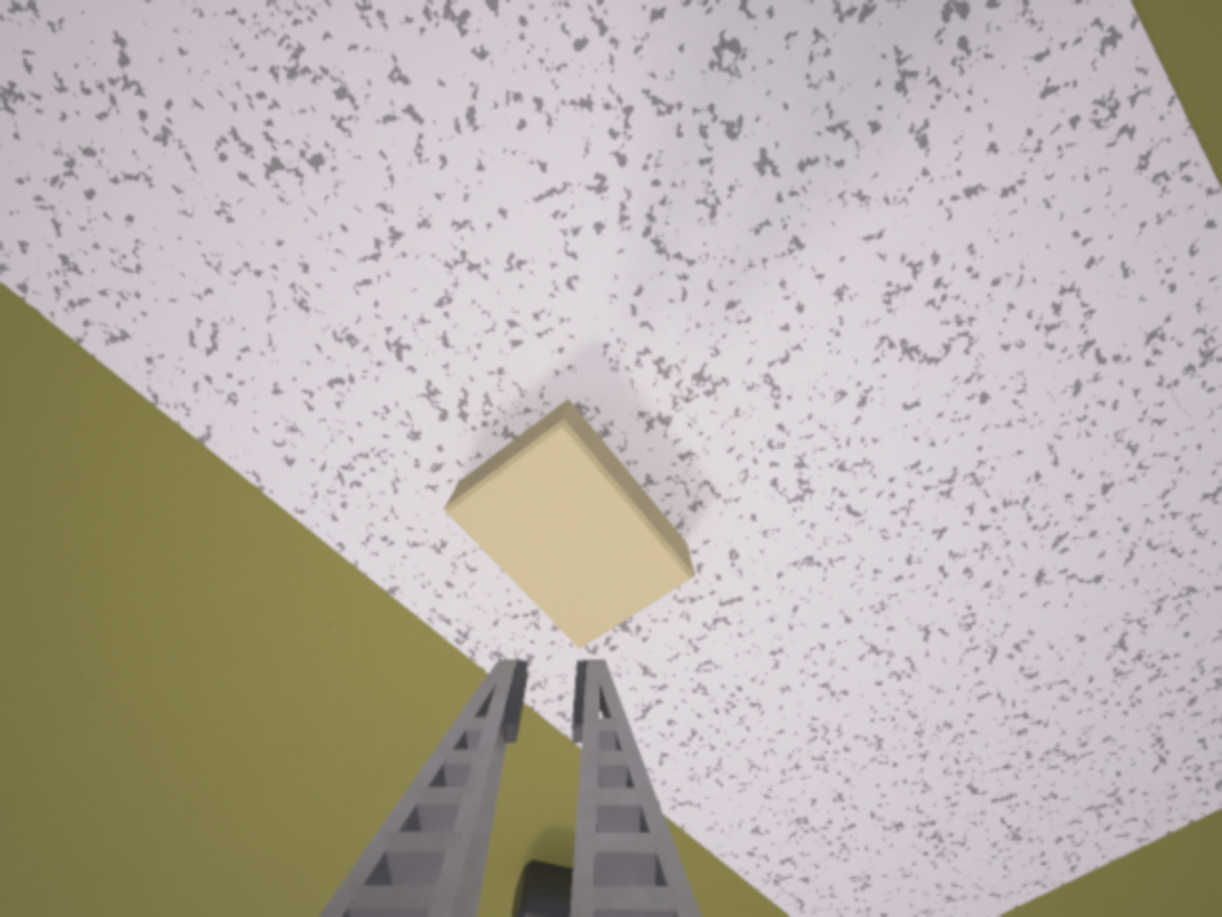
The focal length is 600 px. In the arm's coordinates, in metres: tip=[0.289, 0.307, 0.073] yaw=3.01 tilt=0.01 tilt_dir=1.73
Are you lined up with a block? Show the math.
Block: at (571, 526)
Going straight down, the gripper lands at: (567, 552)
Offset right in the picture ≈ 0.002 m
Offset up in the picture ≈ 0.010 m
Picture right, in the arm's axes = (cos(yaw), sin(yaw)) = (cos(3.01), sin(3.01)) = (-0.991, 0.131)
Picture up, in the arm's axes = (-sin(yaw), cos(yaw)) = (-0.131, -0.991)
Move = offset right × picture right + offset up × picture up = 0.002 × (-0.991, 0.131) + 0.010 × (-0.131, -0.991) = (-0.003, -0.010) m
Target = tip + move = (0.289, 0.307) + (-0.003, -0.010) = (0.286, 0.297) m
Length of the move = √((-0.003)² + (-0.010)²) = 0.010 m
Lined up (within 0.02 m)? 0.010 < 0.02, so yes
